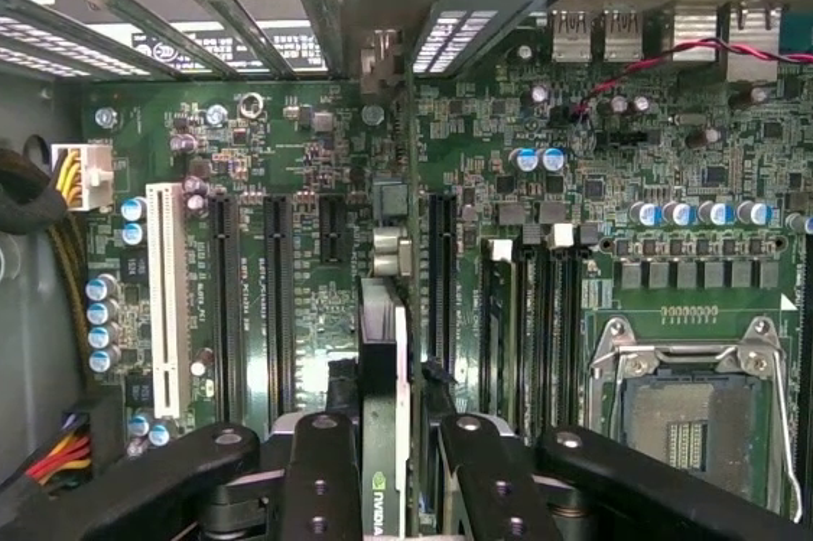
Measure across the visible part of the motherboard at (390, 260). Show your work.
Physical span ≈ 27.5 cm
Endpoints: (88, 239), (805, 290)
Apparent span = √((805 − 88)² + (290 − 239)²) = 719 px
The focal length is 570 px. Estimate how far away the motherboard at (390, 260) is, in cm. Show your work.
Depth = focal length × physical span ÷ apparent span = 570 × 27.5 ÷ 719 = 21.8 cm
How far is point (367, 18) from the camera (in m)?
0.13
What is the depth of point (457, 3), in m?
0.11
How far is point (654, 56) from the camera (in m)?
0.19
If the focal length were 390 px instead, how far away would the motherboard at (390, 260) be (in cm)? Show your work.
Depth = focal length × physical span ÷ apparent span = 390 × 27.5 ÷ 719 = 14.9 cm
